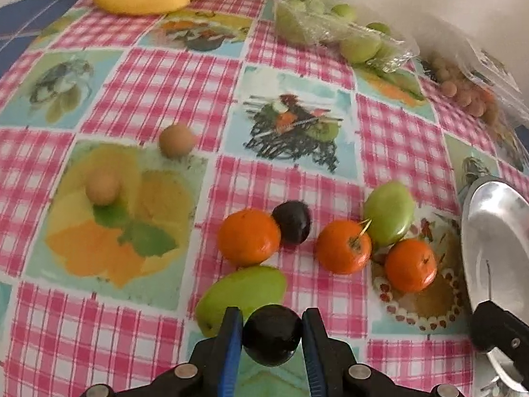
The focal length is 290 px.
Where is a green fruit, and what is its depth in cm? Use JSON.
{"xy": [251, 288], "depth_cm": 15.6}
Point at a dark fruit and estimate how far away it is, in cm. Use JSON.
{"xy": [272, 330], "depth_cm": 11.6}
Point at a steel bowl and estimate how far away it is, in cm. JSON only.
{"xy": [509, 260], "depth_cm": 26.2}
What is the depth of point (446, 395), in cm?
6.2
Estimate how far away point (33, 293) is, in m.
0.148
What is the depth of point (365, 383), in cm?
7.3
